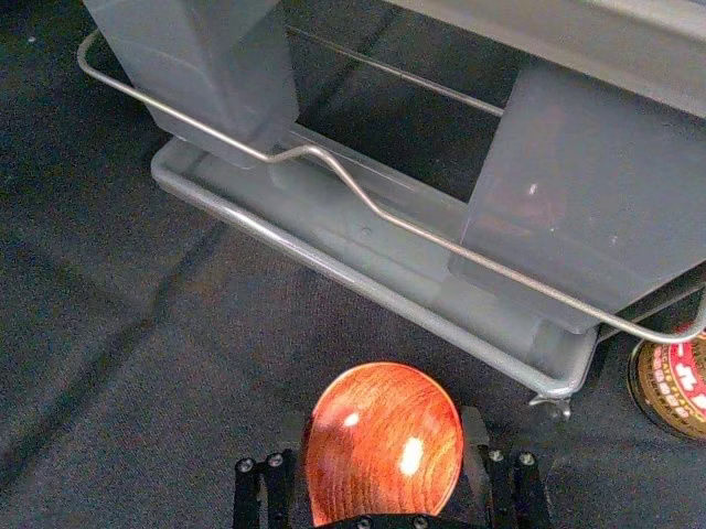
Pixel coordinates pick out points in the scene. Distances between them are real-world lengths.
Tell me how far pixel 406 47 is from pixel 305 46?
69mm

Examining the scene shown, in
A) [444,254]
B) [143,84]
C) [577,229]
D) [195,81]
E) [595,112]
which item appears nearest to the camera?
[595,112]

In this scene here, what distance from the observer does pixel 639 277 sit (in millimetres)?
121

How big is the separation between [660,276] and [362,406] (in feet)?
0.37

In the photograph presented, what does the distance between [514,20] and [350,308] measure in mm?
155

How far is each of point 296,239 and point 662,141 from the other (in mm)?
152

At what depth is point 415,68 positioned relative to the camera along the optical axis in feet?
0.93

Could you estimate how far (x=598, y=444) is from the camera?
186mm

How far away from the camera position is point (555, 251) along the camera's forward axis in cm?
13.1

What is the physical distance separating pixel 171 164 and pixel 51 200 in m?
0.08

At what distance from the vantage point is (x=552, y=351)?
0.19 metres

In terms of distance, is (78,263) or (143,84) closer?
(143,84)

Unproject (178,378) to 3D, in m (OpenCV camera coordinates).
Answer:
(-0.081, 0.053, 0.201)

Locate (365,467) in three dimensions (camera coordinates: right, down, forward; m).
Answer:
(0.005, 0.080, 0.172)

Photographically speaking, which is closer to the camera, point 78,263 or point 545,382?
point 545,382

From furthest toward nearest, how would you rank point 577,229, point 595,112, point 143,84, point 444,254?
point 444,254, point 143,84, point 577,229, point 595,112

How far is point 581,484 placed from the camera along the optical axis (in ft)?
0.59

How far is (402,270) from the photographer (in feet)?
0.68

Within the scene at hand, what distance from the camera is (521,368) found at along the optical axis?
18.1 cm

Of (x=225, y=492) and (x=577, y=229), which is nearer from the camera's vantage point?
(x=577, y=229)

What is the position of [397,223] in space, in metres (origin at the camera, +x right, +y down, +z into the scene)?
(0.015, -0.014, 0.140)

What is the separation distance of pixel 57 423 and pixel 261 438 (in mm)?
94

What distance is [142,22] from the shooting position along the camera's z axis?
0.462ft
